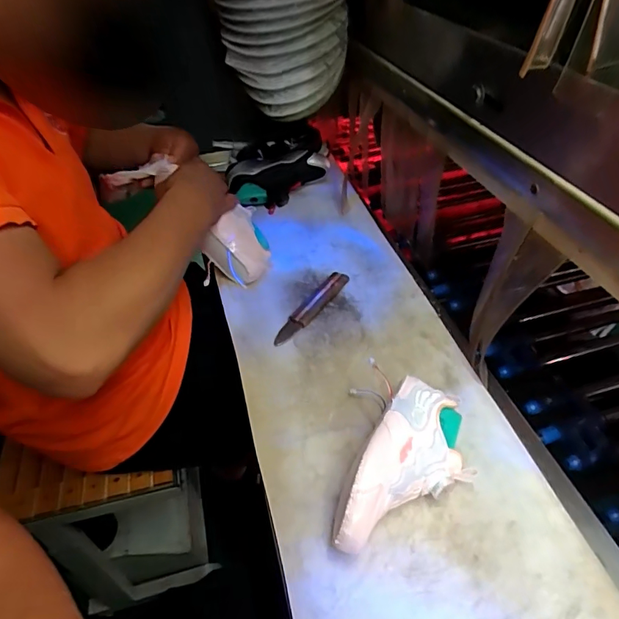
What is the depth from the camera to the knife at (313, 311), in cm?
63.9
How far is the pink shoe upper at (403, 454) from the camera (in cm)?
42.6
